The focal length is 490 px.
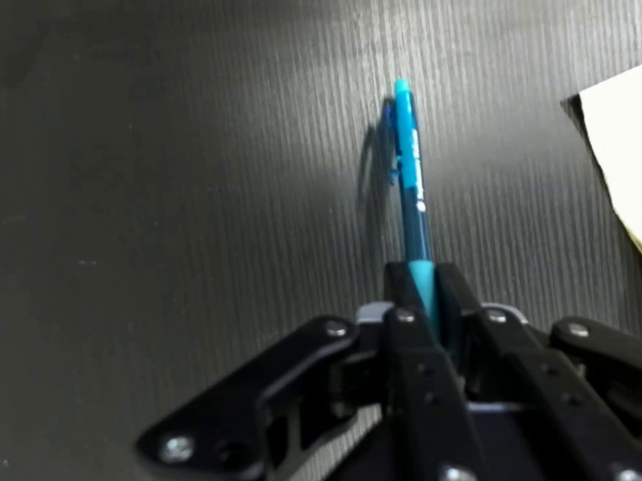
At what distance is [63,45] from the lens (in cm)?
21.5

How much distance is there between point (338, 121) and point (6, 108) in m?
0.144

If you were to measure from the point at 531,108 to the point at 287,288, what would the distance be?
14.2 centimetres

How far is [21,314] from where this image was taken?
8.71 inches

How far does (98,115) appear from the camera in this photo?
218 mm

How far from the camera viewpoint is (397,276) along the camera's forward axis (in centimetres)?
15.4

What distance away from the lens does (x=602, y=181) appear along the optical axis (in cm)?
23.3

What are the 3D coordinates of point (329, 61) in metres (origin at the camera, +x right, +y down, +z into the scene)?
(0.004, -0.081, 0.221)

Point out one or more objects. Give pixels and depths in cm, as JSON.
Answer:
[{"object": "teal-blue pen", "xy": [408, 153], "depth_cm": 18.8}]

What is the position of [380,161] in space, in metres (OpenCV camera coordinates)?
(0.028, -0.037, 0.226)

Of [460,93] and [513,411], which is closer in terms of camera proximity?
[513,411]

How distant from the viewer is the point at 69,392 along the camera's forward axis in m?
0.225

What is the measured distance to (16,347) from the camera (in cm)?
22.2

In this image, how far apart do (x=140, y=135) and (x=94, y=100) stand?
2.4 centimetres

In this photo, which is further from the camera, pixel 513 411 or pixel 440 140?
pixel 440 140

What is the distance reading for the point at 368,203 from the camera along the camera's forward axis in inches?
8.94

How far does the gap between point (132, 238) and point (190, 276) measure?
3.1 centimetres
